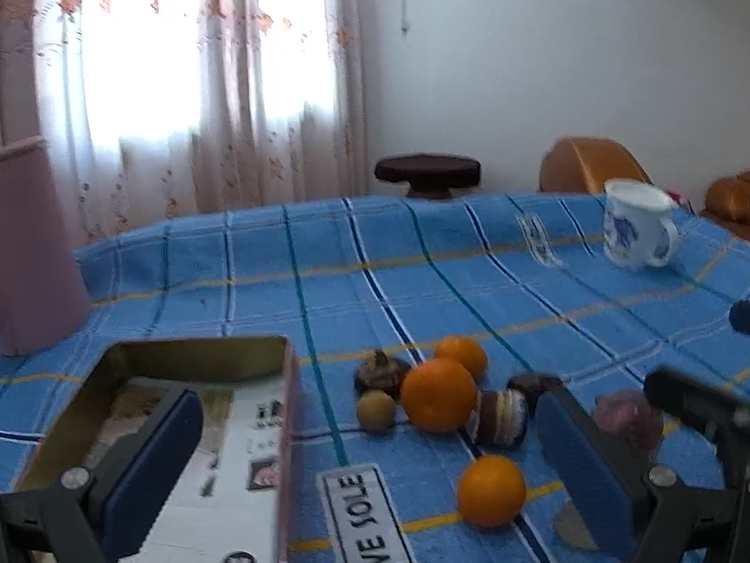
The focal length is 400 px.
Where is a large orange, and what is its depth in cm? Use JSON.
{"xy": [439, 391], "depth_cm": 22.7}
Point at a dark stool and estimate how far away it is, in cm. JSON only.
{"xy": [428, 175], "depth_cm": 209.4}
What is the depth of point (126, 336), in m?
0.345
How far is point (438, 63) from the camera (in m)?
2.307
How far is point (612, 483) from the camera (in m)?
0.064
